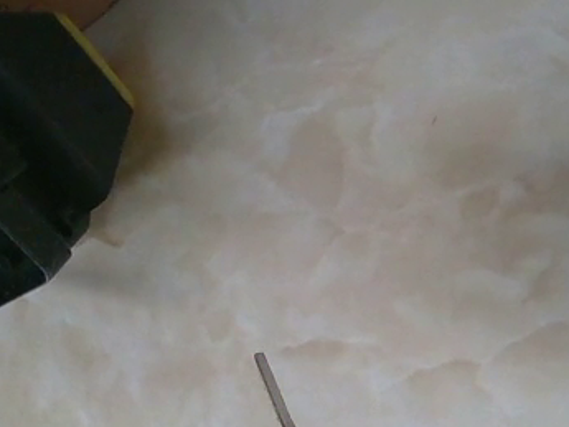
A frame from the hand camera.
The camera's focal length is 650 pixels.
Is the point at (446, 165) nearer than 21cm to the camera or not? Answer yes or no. Yes
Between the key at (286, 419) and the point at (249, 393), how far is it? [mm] 17mm
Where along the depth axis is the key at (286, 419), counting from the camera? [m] 0.177m
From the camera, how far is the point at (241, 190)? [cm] 19.6cm
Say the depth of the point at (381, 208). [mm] 165mm
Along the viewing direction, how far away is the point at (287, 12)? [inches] 7.4in
